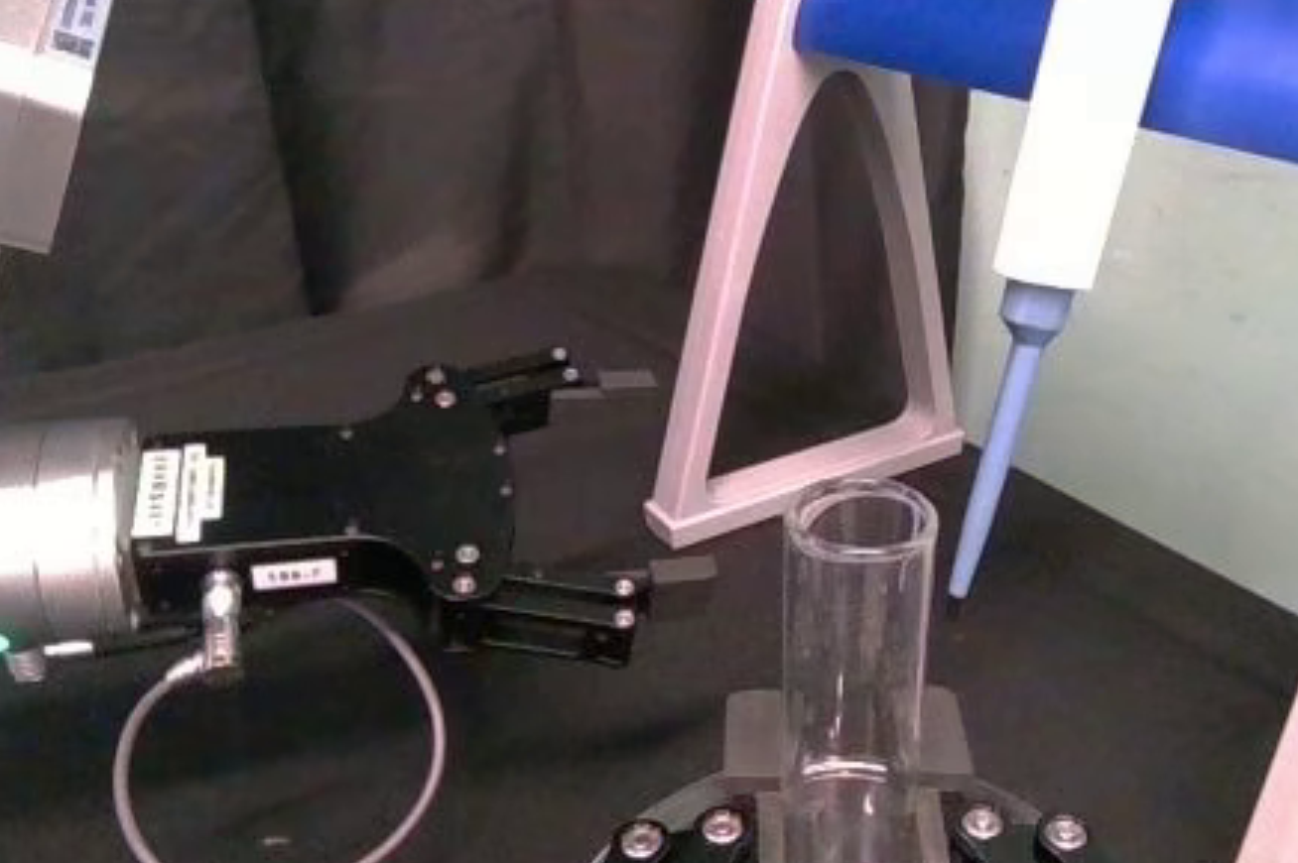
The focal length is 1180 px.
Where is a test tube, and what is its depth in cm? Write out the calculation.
Location: (888, 596)
Endpoints: (786, 720), (917, 723)
Size in the image = √((917 - 786)² + (723 - 720)²) = 131 px
Actual size ≈ 1.6 cm
Distance = focal length · actual size / size in the image = 1180 · 1.6 / 131 = 14.4 cm
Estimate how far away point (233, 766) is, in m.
0.378
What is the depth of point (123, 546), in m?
0.289
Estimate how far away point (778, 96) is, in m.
0.453
